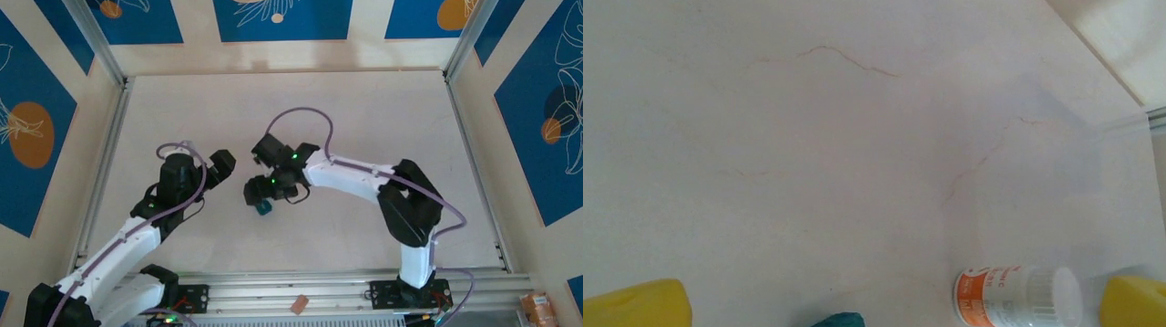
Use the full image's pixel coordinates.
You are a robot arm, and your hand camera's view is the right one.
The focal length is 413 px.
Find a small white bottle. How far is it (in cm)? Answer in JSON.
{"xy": [1017, 299], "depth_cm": 27.3}
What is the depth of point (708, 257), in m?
0.205
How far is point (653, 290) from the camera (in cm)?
8.3
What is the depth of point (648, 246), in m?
0.188
